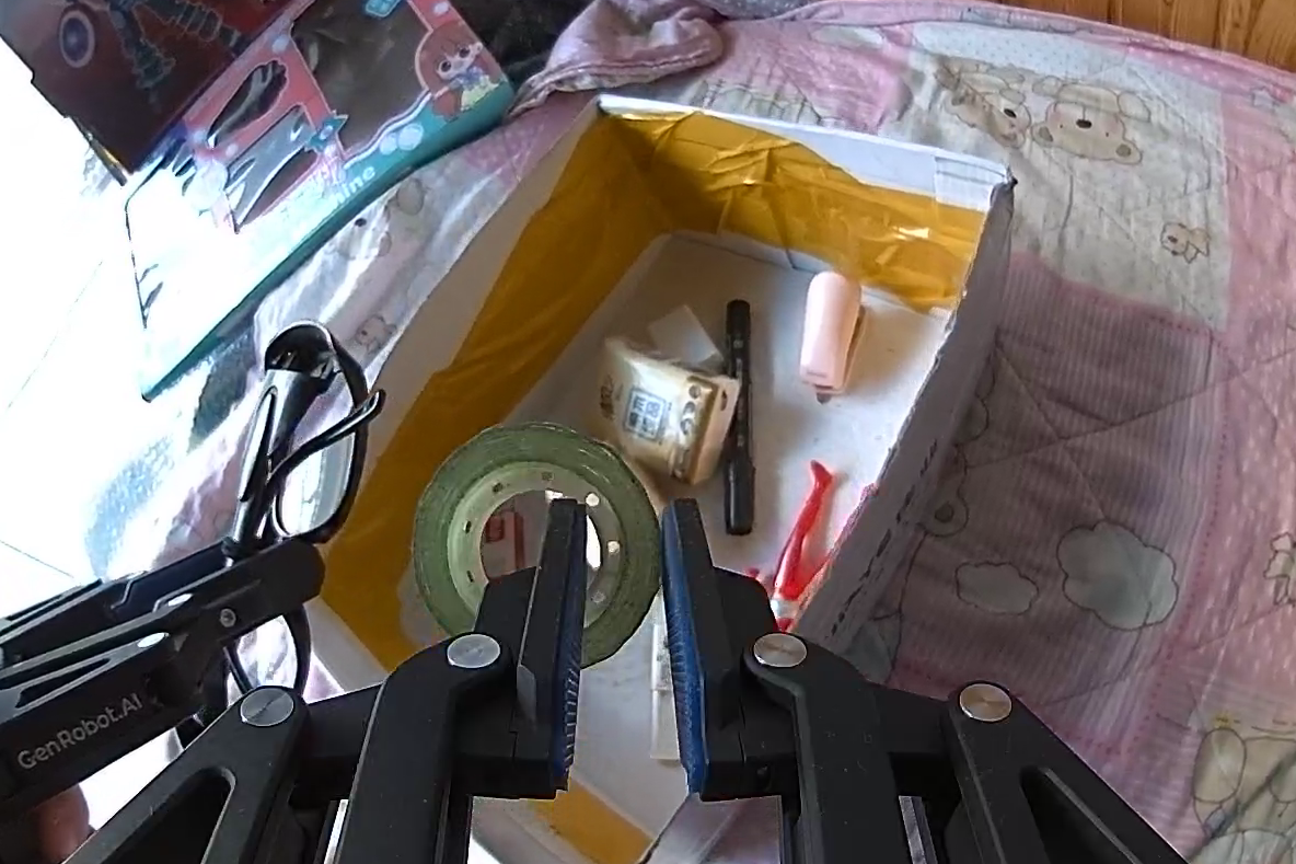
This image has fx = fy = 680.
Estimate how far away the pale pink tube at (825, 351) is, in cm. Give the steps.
Real size: about 6.2 cm
Edge pixels: (817, 394), (841, 273)
Apparent size = sqrt((841 - 817)^2 + (394 - 273)^2) = 123 px
Depth = focal length * real size / apparent size = 680 * 6.2 / 123 = 34.3 cm
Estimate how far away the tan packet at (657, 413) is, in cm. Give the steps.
Real size: about 7.1 cm
Edge pixels: (600, 393), (726, 438)
Apparent size = sqrt((726 - 600)^2 + (438 - 393)^2) = 134 px
Depth = focal length * real size / apparent size = 680 * 7.1 / 134 = 36.0 cm
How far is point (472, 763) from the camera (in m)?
0.064
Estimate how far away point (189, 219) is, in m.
0.610
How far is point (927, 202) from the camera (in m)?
0.272
